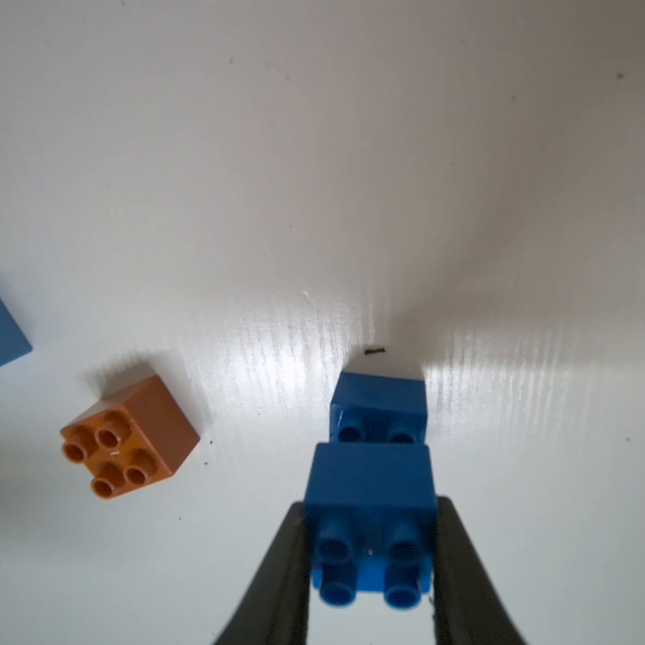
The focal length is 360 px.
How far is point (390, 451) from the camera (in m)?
0.095
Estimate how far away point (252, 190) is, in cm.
11.7
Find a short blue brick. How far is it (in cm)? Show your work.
Position in the image: (379, 411)
Edge pixels: (331, 406), (426, 410)
Apparent size = sqrt((426 - 331)^2 + (410 - 406)^2) = 95 px
Real size ≈ 3.0 cm
Distance = focal length * real size / apparent size = 360 * 3.0 / 95 = 11.4 cm
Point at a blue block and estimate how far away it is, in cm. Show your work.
Position in the image: (368, 505)
Edge pixels: (307, 524), (435, 526)
Apparent size = sqrt((435 - 307)^2 + (526 - 524)^2) = 128 px
Real size ≈ 2.9 cm
Distance = focal length * real size / apparent size = 360 * 2.9 / 128 = 8.2 cm
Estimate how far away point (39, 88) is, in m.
0.111
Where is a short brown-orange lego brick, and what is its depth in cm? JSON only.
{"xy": [131, 438], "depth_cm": 13.1}
